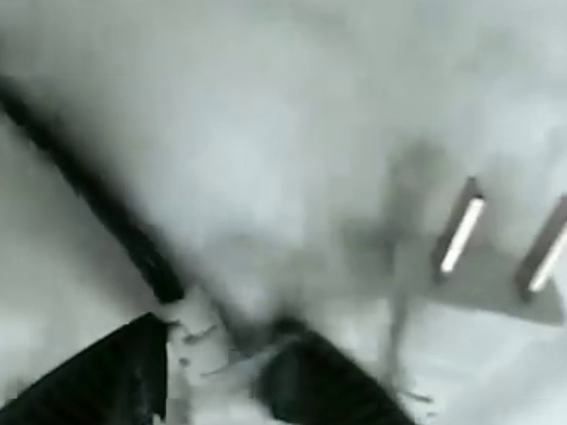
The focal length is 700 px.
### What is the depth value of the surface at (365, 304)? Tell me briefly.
Approximately 12.5 cm.

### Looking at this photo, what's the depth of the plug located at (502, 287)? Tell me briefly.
11.8 cm, roughly.

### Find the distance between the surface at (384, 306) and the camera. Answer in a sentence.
It's about 12.5 cm away.

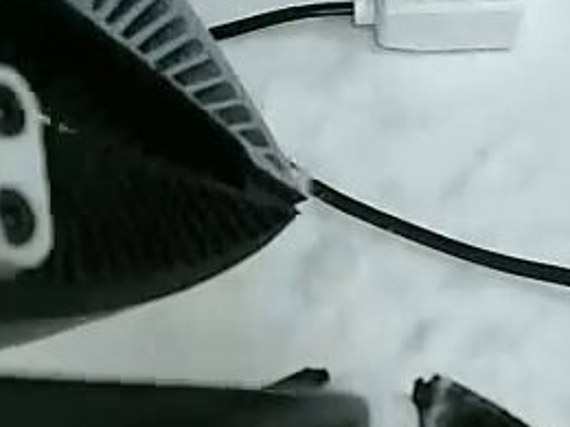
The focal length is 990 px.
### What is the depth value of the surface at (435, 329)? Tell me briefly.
Approximately 26.9 cm.

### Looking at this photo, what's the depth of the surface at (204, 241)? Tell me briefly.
11.8 cm, roughly.

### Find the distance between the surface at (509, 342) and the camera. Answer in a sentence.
It's about 26.6 cm away.

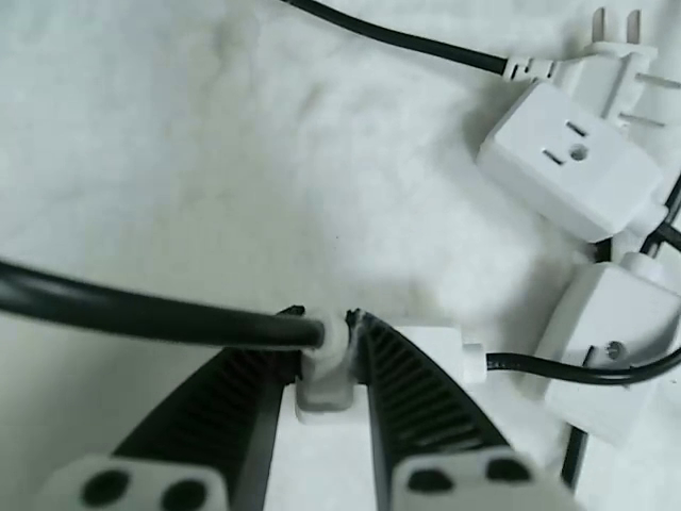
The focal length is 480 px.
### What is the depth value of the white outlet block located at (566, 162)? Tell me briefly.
Approximately 14.4 cm.

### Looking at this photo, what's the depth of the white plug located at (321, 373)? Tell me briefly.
12.0 cm, roughly.

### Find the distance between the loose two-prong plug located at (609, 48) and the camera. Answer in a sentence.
It's about 15.6 cm away.

